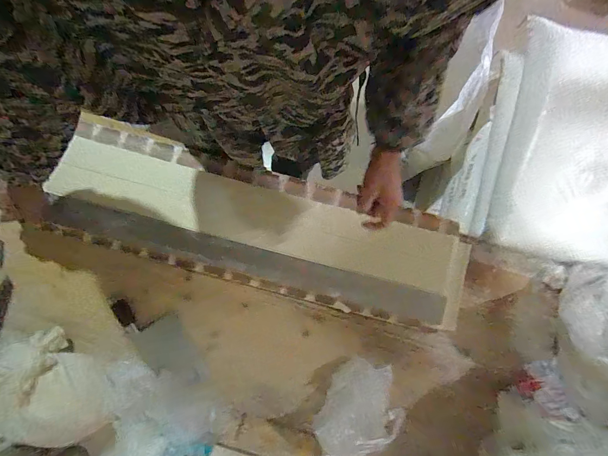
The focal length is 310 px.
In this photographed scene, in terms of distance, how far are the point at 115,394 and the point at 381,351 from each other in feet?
1.965

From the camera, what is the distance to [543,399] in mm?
693

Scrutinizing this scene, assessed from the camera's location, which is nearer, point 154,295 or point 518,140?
point 154,295

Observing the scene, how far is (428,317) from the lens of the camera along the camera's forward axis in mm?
711

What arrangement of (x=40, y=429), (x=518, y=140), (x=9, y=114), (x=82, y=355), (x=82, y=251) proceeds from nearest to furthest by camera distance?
(x=9, y=114)
(x=40, y=429)
(x=82, y=355)
(x=82, y=251)
(x=518, y=140)

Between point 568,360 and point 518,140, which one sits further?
point 518,140

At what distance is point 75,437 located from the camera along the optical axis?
607 millimetres

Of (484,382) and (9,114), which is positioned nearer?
(9,114)

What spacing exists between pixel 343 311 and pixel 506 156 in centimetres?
66.7

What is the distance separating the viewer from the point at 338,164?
734 millimetres

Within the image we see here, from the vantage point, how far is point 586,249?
761 mm

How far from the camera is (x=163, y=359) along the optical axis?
720 millimetres

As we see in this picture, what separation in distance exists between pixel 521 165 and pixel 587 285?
1.120 ft

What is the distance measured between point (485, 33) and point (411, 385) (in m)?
1.005

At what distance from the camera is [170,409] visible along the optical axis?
2.241 feet

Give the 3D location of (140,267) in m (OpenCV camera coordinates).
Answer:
(-0.400, 0.097, 0.761)

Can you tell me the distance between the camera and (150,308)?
2.435 ft

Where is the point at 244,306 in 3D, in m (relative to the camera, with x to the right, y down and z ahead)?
(-0.143, 0.190, 0.748)

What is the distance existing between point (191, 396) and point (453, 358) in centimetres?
62.0

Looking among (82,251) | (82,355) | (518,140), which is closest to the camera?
(82,355)

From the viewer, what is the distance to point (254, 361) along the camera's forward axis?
72.2cm

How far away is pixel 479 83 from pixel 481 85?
0.016 m

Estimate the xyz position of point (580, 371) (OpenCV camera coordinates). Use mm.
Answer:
(605, 313, 678)
